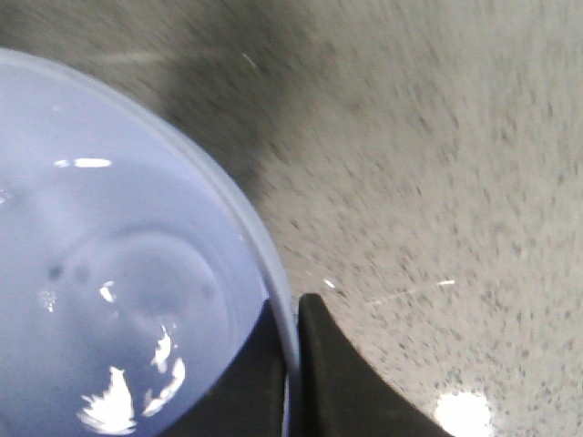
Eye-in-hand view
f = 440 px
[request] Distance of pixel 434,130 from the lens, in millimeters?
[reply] I'd estimate 200 millimeters.
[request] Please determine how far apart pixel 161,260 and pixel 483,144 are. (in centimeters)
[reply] Estimated: 14.4 centimeters.
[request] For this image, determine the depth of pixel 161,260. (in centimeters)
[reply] I'd estimate 15.2 centimeters.
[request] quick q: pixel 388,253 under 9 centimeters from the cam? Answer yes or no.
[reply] no
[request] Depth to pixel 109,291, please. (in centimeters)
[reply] Its depth is about 15.1 centimeters.
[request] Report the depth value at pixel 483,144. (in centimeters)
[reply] Its depth is about 19.8 centimeters.
